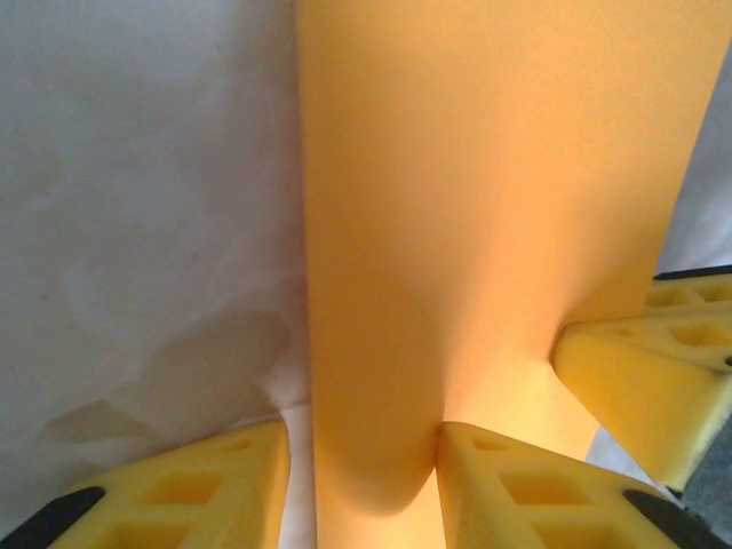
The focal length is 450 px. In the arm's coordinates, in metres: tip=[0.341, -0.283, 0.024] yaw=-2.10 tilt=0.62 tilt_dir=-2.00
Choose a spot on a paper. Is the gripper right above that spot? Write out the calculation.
Paper: pixel (458, 229)
Spot straight below the gripper: (346, 426)
Gap right in the image ≈ 0.026 m
Gap up in the image ≈ 0.041 m
Image right, in the arm's axes = (cos(yaw), sin(yaw)) = (cos(-2.10), sin(-2.10)) = (-0.505, -0.863)
Image up, in the arm's axes = (-sin(yaw), cos(yaw)) = (0.863, -0.505)
Move = gap right · image right + gap up · image up = 0.026 · (-0.505, -0.863) + 0.041 · (0.863, -0.505) = (0.022, -0.043) m
New position = tip + move = (0.341, -0.283) + (0.022, -0.043) = (0.363, -0.326) m
Length of the move = √(0.022² + (-0.043)²) = 0.048 m
Lined up (within 0.02 m)? 0.048 ≥ 0.02, so no
